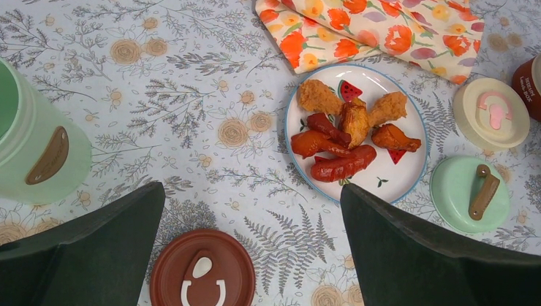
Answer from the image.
**Question:** How far into the scene is the spot at (297, 174), counting from the camera (centimeters)? Just the number.
**Answer:** 41.4

**Question:** Which one's nearer, the spot at (442, 253) or the spot at (26, 204)?
**Answer:** spot at (442, 253)

**Question:** Camera-wise, the spot at (11, 178) or the spot at (461, 32), which is closer?
**Answer:** spot at (11, 178)

**Question:** Depth estimate for the spot at (159, 232), please. In centimeters, please. Just the number.
**Answer:** 35.9

**Question:** Depth of the spot at (36, 177) from the viewer (centimeters)? Just the number.
**Answer:** 26.9

**Question:** Work out how far the spot at (461, 32) is from the spot at (297, 174). In centimeters, please. Just the number.
**Answer:** 33.1

**Question:** Calculate the distance from the spot at (442, 253) to the spot at (159, 232). In centimeters, please. Just the number.
**Answer:** 34.0

